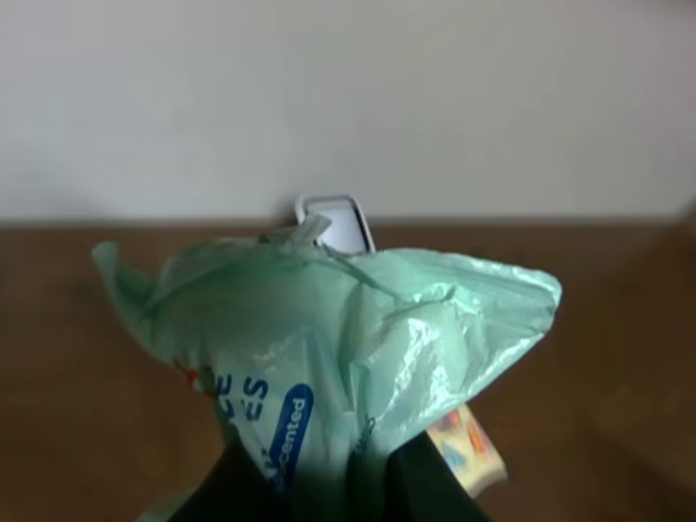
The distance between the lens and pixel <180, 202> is 56.6 cm.
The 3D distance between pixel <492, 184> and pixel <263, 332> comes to 71.1 cm.
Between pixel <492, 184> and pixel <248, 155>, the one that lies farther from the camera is pixel <492, 184>.
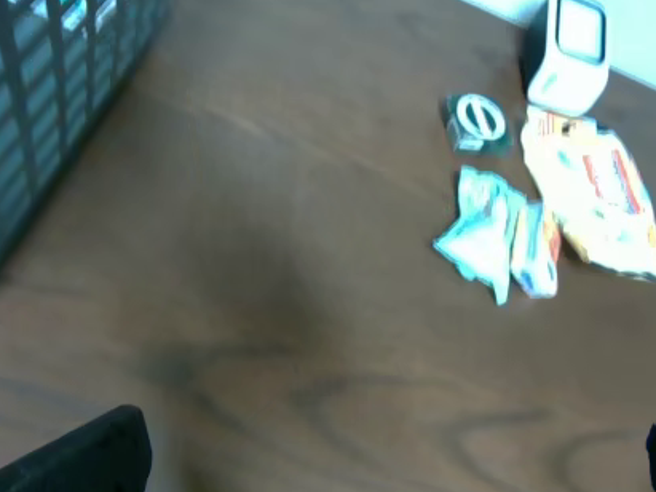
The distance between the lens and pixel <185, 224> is 40.4 cm.
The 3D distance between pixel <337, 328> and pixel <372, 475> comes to 10.7 cm.
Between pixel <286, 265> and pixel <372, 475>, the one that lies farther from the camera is pixel <286, 265>.
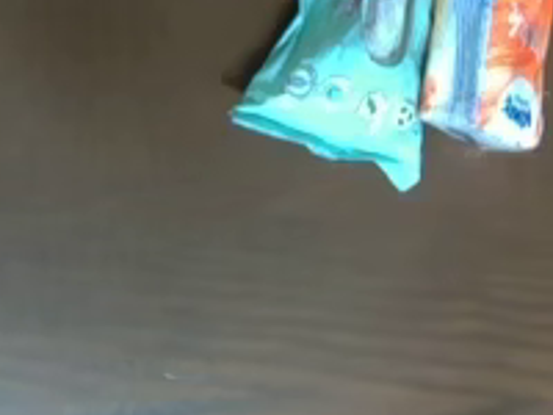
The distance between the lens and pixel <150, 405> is 35.0 cm.
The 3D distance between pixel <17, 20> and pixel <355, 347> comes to 18.6 cm.
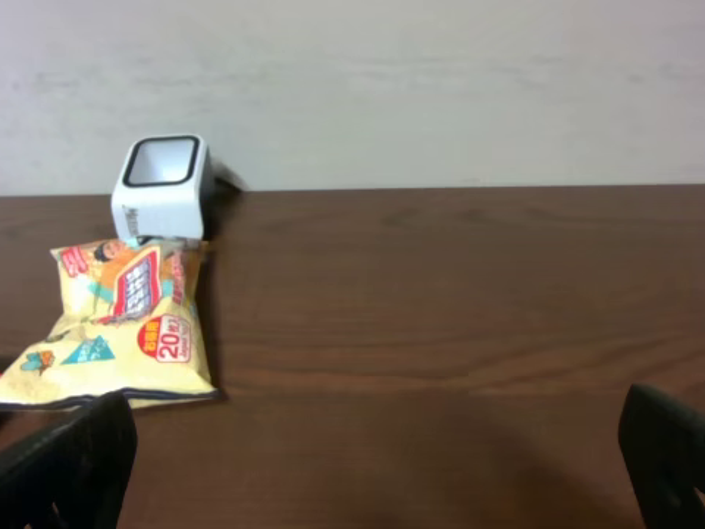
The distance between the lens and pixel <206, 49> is 54.3 cm.
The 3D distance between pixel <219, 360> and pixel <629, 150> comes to 53.9 cm.
